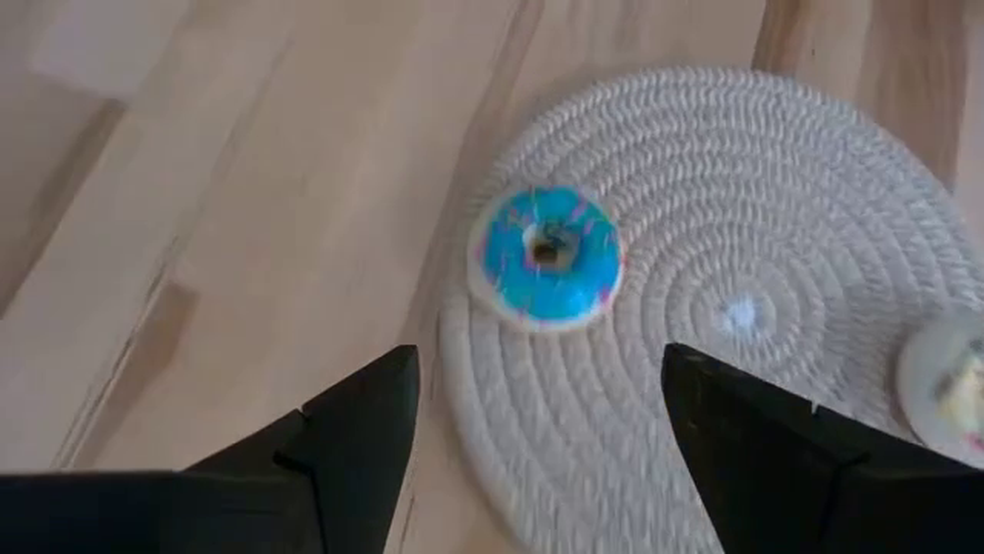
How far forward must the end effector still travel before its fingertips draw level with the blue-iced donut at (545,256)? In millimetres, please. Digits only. 48
